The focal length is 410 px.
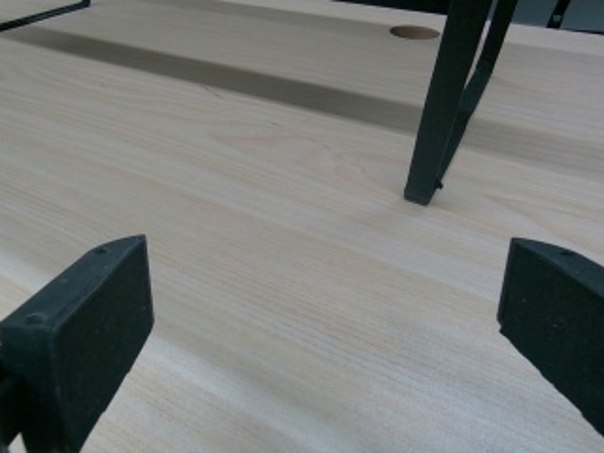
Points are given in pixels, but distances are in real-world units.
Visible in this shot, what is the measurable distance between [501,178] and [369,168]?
0.263 ft

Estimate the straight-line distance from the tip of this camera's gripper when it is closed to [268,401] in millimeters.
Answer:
65

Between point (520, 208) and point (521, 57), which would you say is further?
point (521, 57)

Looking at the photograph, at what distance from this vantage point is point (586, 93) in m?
0.36

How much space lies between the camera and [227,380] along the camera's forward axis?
149 mm

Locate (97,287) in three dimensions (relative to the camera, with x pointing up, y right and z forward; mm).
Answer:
(-11, -35, 69)

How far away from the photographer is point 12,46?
0.43 meters

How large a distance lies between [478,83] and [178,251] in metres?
0.30

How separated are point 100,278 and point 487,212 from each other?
21.0cm

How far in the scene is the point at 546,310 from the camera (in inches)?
3.36

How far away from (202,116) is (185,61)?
0.13m

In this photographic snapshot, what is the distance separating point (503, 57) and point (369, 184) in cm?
28.6

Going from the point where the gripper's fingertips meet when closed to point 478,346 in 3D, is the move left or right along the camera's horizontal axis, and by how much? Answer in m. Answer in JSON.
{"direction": "right", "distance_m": 0.065}

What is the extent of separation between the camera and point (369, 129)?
0.983 feet

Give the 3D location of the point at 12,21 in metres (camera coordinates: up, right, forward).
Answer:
(0.260, -0.367, 0.502)

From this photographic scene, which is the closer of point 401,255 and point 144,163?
point 401,255

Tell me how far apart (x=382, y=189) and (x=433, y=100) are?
0.06m

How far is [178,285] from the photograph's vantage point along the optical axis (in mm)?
183

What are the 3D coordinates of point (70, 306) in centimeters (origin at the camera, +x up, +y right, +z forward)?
(-1.3, -3.6, 6.3)

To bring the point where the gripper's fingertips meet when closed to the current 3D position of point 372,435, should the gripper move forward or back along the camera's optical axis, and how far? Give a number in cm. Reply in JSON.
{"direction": "forward", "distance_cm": 2.4}

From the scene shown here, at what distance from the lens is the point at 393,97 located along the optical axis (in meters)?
0.34

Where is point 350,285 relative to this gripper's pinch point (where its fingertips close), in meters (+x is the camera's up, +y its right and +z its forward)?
(-0.020, 0.017, 0.073)

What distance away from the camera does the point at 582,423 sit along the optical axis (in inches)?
5.60

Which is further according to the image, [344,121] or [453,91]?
[344,121]

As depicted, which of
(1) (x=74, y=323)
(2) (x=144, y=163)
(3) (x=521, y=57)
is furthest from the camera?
(3) (x=521, y=57)

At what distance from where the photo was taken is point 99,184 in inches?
9.47

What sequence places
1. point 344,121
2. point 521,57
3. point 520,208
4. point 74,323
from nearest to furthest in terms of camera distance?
1. point 74,323
2. point 520,208
3. point 344,121
4. point 521,57
